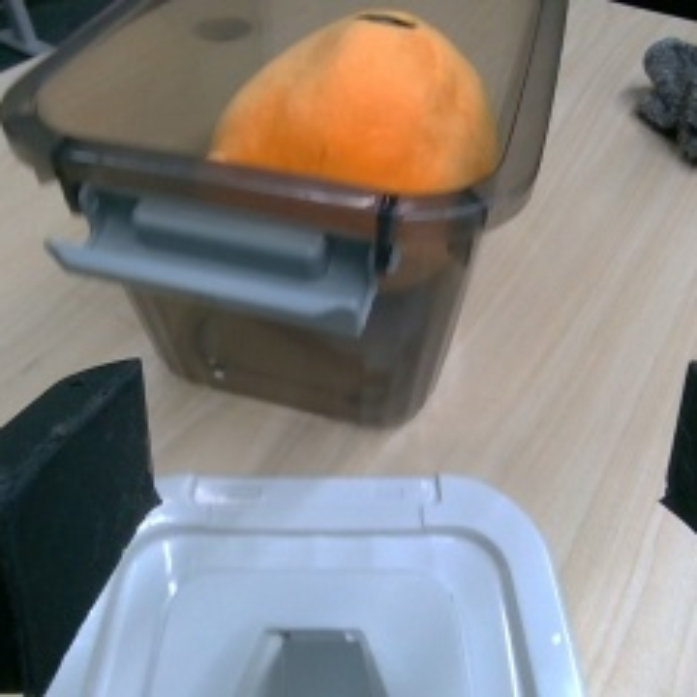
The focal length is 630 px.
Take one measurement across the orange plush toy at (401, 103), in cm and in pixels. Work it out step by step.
Real span ~ 10.7 cm
Endpoints: (254, 76), (491, 120)
Apparent span = sqrt((491 - 254)**2 + (120 - 76)**2) = 241 px
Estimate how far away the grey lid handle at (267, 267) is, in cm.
18.9
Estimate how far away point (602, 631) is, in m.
0.22
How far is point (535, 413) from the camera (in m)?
0.28
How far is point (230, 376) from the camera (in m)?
0.27
